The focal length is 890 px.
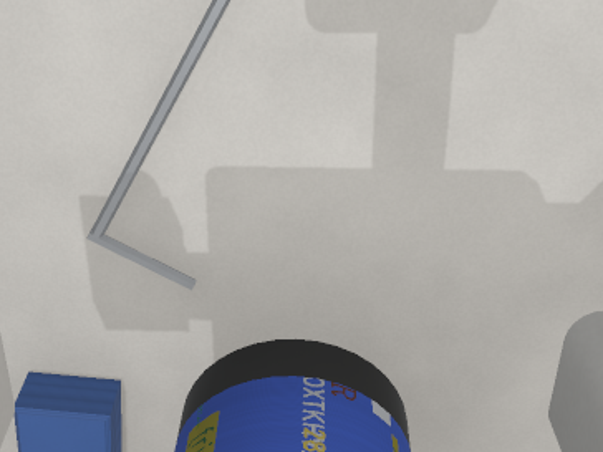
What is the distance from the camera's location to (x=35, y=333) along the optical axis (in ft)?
0.738

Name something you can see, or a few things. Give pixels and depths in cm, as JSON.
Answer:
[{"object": "hex key", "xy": [159, 121], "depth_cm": 19.3}]

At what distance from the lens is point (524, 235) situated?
0.208 m

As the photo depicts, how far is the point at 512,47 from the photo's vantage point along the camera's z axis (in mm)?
187

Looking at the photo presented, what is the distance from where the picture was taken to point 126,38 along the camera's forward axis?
0.187 meters

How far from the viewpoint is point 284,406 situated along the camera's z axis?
0.202m

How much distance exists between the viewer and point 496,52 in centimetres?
18.7

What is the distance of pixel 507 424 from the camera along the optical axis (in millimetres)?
237

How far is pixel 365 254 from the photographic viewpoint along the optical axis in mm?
212
